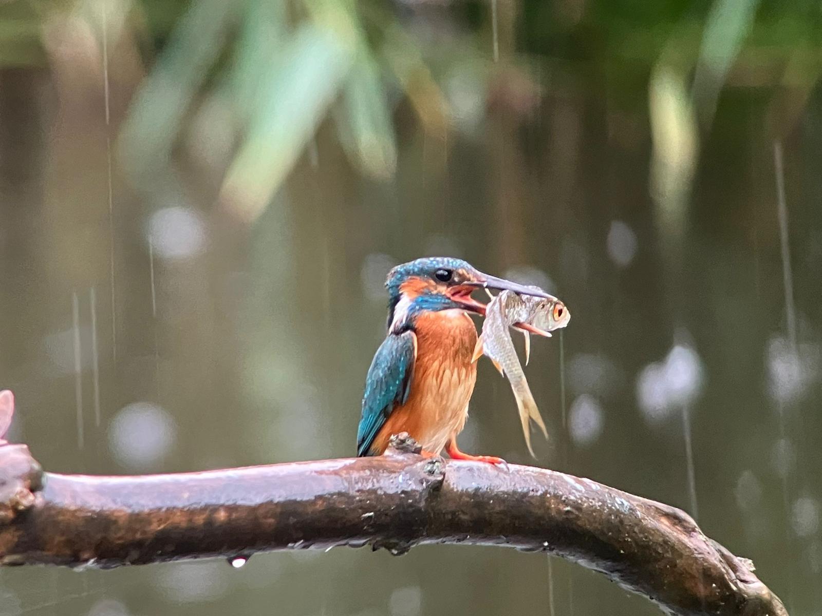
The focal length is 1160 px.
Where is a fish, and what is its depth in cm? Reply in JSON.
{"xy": [505, 349], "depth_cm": 50.3}
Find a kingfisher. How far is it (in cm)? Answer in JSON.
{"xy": [427, 357], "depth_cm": 53.9}
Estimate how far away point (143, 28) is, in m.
0.81
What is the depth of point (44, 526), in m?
0.40
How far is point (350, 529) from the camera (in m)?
0.45
